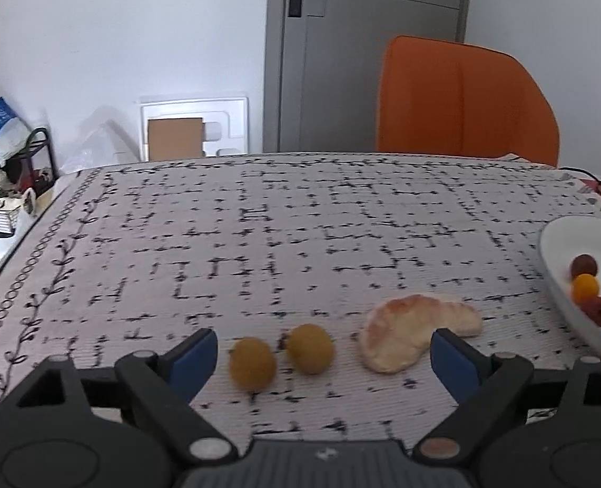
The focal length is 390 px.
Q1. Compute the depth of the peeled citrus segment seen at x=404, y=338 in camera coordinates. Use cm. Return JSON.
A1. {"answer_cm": 21.2}

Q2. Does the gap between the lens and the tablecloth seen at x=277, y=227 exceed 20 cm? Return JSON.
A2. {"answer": true}

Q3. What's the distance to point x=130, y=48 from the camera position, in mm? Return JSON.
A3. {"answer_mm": 1350}

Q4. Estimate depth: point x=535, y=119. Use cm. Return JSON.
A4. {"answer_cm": 71.9}

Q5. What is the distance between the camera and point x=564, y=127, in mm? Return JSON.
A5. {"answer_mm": 983}

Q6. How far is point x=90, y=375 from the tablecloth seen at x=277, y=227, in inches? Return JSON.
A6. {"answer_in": 9.7}

